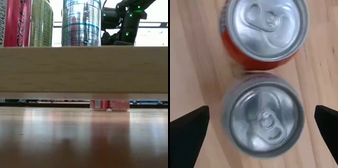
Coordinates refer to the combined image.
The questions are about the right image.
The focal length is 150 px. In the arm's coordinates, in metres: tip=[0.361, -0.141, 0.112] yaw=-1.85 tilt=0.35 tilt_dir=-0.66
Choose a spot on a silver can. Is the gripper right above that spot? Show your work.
Silver can: at (263, 116)
Going straight down, the gripper lands at: (264, 110)
Error right in the image ≈ -0.001 m
Error up in the image ≈ -0.002 m
Image right, in the arm's axes = (cos(yaw), sin(yaw)) = (cos(-1.85), sin(-1.85)) = (-0.276, -0.961)
Image up, in the arm's axes = (-sin(yaw), cos(yaw)) = (0.961, -0.276)
Move = error right * image right + error up * image up = -0.001 * (-0.276, -0.961) + (-0.002) * (0.961, -0.276) = (-0.002, 0.002) m
Goal = tip + move = (0.361, -0.141) + (-0.002, 0.002) = (0.359, -0.139) m
Distance to move = sqrt((-0.002)^2 + 0.002^2) = 0.003 m
Lined up (within 0.02 m)? 0.003 < 0.02, so yes
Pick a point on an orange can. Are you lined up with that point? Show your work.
Orange can: at (263, 29)
Going straight down, the gripper lands at: (264, 110)
Error right in the image ≈ -0.003 m
Error up in the image ≈ 0.055 m
Image right, in the arm's axes = (cos(yaw), sin(yaw)) = (cos(-1.85), sin(-1.85)) = (-0.276, -0.961)
Image up, in the arm's axes = (-sin(yaw), cos(yaw)) = (0.961, -0.276)
Move = error right * image right + error up * image up = -0.003 * (-0.276, -0.961) + 0.055 * (0.961, -0.276) = (0.054, -0.012) m
Goal = tip + move = (0.361, -0.141) + (0.054, -0.012) = (0.415, -0.153) m
Distance to move = sqrt(0.054^2 + (-0.012)^2) = 0.055 m
Lined up (within 0.02 m)? 0.055 >= 0.02, so no
